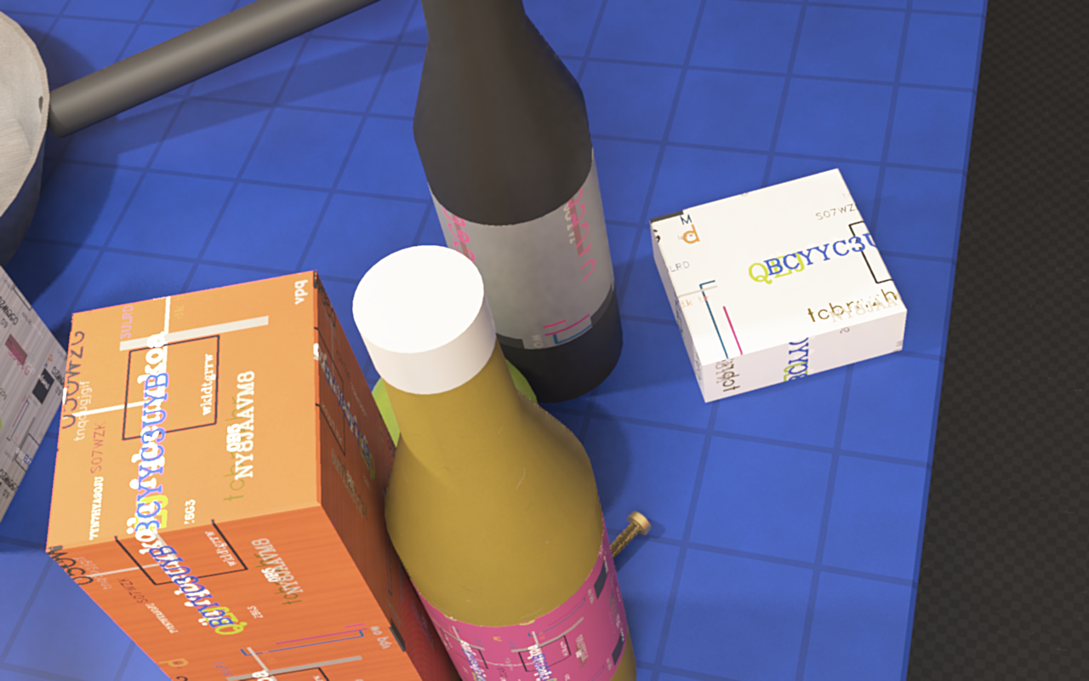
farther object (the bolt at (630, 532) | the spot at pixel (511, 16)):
bolt at (630, 532)
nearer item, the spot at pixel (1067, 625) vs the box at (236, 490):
box at (236, 490)
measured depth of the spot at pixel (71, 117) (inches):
25.5
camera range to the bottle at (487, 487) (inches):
13.7
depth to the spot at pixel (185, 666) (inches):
15.0
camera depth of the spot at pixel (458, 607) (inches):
15.0
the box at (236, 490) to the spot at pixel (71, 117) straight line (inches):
15.2
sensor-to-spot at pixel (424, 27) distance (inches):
27.8
